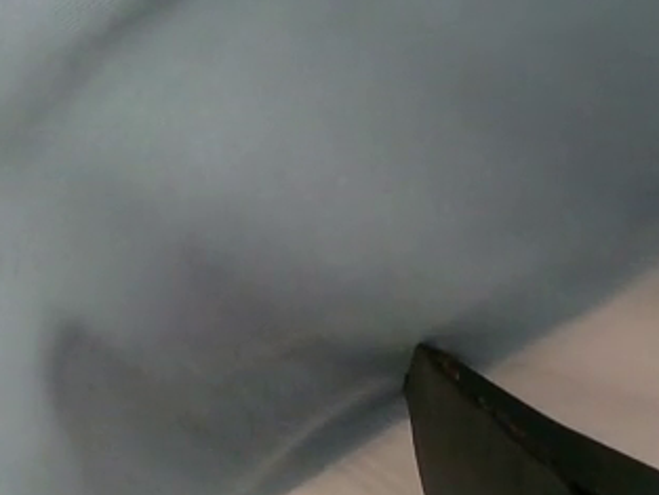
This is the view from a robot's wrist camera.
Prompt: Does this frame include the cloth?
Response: Yes

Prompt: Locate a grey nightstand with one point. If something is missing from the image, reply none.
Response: none

